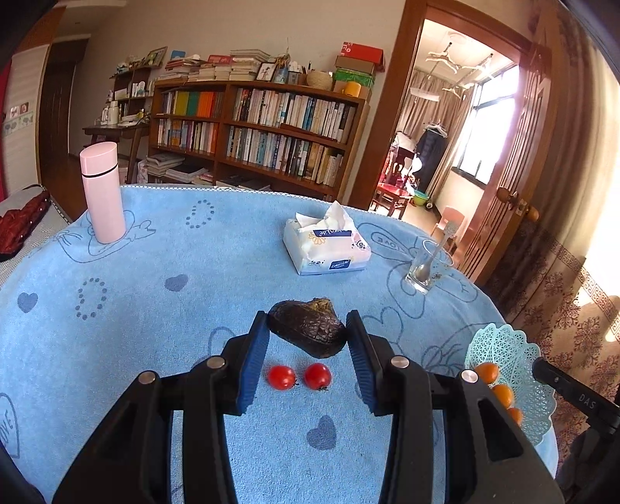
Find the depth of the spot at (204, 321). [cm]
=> 24.9 centimeters
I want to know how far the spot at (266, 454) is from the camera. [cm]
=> 15.4 centimeters
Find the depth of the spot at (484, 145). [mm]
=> 2620 millimeters
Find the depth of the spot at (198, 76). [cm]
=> 111.6 centimeters
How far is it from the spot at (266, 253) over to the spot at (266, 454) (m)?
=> 0.286 meters
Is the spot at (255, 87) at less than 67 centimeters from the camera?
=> no
